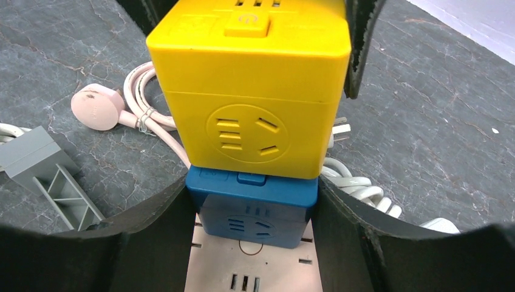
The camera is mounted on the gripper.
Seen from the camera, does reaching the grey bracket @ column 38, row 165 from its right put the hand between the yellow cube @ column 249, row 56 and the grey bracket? yes
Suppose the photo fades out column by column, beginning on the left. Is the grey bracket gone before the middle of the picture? yes
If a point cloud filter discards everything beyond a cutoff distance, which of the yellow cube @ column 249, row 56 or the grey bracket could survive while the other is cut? the yellow cube
